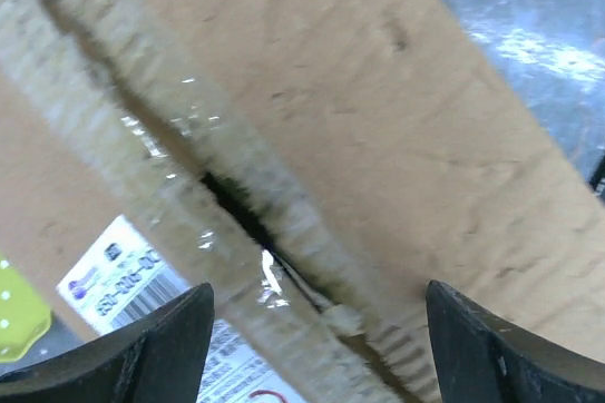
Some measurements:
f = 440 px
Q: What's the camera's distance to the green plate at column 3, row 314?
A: The camera is 40.9 centimeters from the green plate at column 3, row 314.
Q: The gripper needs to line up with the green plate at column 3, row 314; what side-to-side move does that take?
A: About 30.2 centimeters left.
